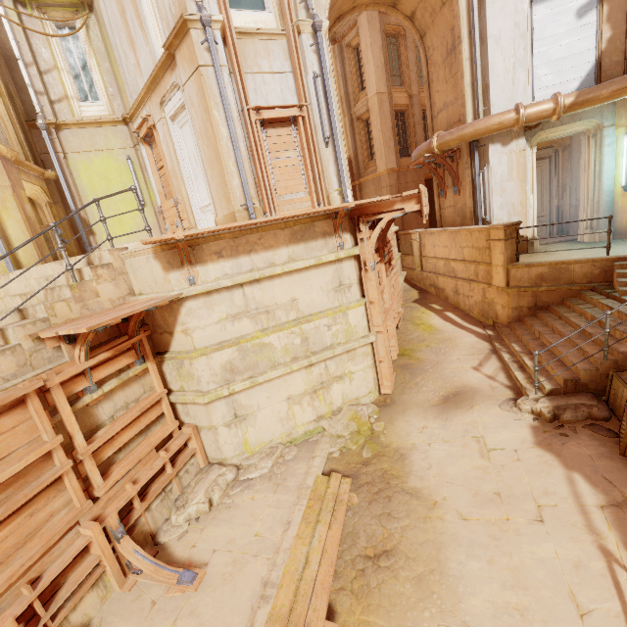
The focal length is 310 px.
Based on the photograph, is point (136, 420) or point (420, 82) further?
point (420, 82)

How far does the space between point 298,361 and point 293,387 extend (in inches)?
26.4

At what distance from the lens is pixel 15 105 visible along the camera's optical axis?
9617 mm

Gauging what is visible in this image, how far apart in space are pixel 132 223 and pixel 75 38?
20.8 feet

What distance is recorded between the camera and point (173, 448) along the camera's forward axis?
249 inches

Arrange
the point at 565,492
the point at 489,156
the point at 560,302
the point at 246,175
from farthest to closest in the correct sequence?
the point at 489,156 → the point at 560,302 → the point at 246,175 → the point at 565,492

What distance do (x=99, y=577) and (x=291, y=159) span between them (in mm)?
9460

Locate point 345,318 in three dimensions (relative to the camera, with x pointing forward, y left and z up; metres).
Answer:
(7.55, -0.77, -0.13)

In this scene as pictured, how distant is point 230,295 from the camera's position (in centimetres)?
646

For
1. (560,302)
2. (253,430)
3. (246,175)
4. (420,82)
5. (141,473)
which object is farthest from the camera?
(420,82)

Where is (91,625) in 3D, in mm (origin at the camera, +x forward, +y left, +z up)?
(4488, 3177, -4467)

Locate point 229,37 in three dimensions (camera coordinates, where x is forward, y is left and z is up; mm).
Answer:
(7359, 1966, 6474)

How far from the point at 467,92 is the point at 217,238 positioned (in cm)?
941

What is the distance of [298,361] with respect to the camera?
23.4 ft

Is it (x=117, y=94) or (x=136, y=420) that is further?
(x=117, y=94)

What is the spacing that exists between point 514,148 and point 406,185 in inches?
394

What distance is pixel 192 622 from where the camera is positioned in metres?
4.27

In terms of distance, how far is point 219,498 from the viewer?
20.4ft

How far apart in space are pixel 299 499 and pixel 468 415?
13.3 ft

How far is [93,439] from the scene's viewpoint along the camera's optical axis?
5121mm

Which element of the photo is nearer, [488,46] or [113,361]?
[113,361]

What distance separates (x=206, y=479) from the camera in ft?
21.1

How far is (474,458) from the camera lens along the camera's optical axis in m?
6.07
